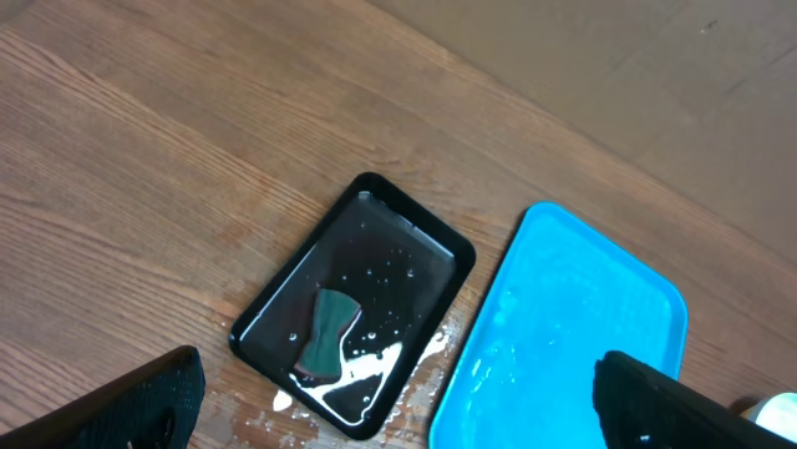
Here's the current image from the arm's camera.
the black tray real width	27 cm
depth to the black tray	52 cm
